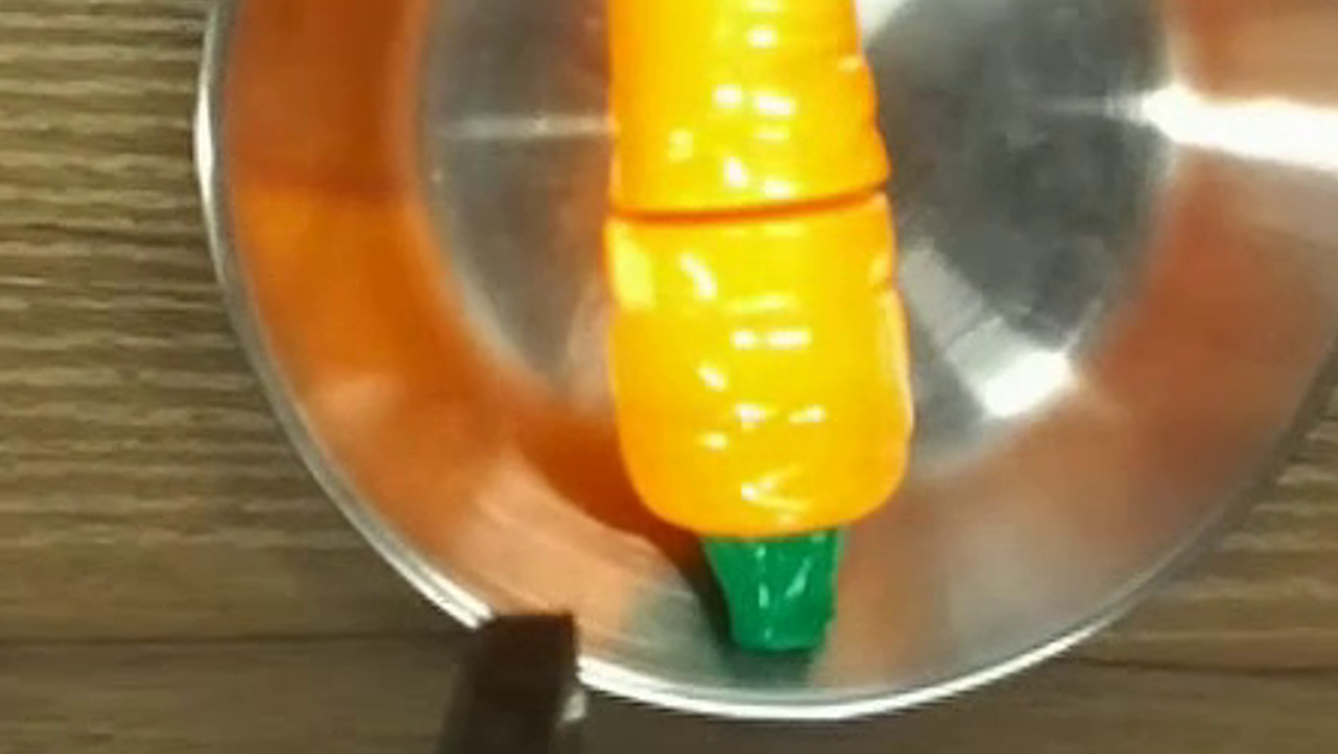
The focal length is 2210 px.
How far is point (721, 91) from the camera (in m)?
0.242
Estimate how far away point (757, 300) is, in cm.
24.4
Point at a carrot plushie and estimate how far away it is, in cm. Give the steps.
Pixel: (754, 351)
Edge pixels: (616, 168), (880, 140)
Size in the image = sqrt((880 - 616)^2 + (168 - 140)^2) = 265 px
True size ≈ 3.0 cm
Depth = focal length * true size / size in the image = 2210 * 3.0 / 265 = 25.0 cm
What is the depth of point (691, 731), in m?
0.301
